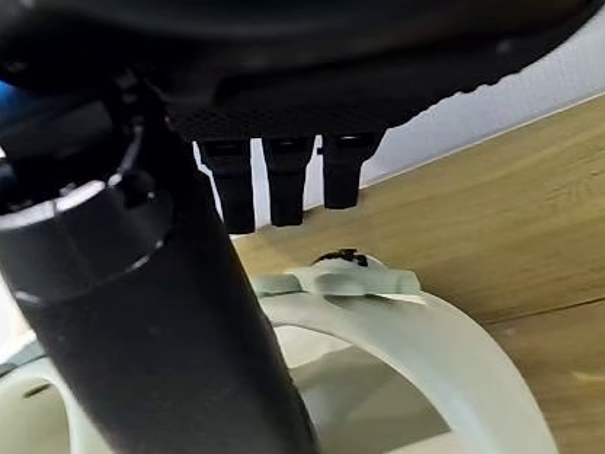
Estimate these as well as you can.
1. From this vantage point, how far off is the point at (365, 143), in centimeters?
11.8 centimeters
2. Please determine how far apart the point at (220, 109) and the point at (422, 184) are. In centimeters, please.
9.9 centimeters
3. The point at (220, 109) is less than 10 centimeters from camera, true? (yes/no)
yes
